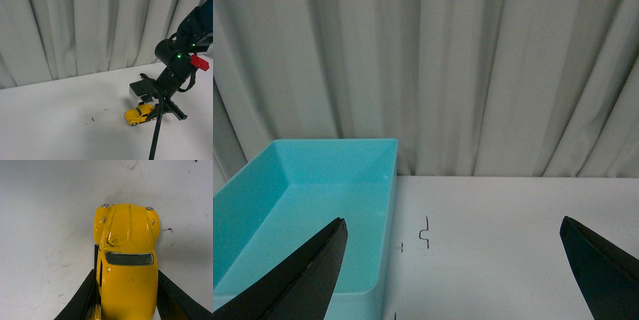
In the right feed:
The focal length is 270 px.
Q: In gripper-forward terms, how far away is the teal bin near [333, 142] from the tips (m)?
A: 0.379 m
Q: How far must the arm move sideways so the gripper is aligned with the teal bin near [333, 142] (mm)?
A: 183 mm left
